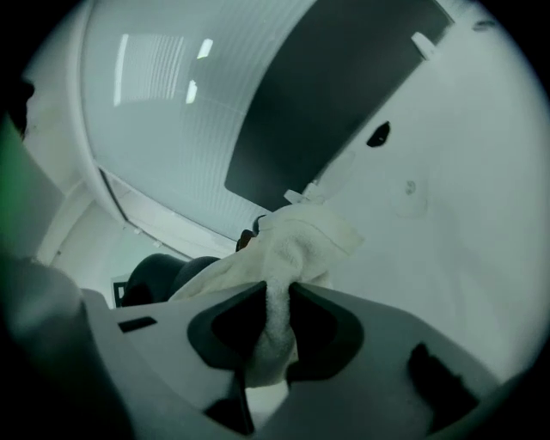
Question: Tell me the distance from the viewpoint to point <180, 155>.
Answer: I'd estimate 40.4 cm.

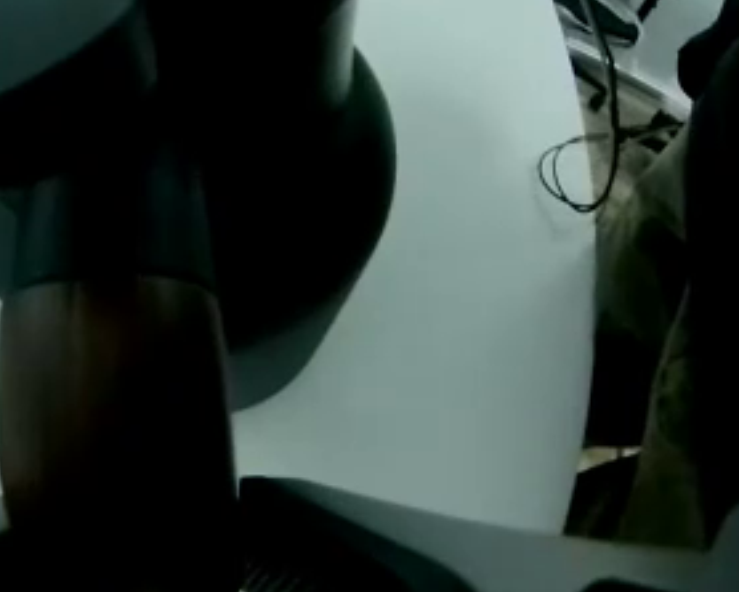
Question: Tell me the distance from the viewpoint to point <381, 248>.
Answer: I'd estimate 27.9 cm.

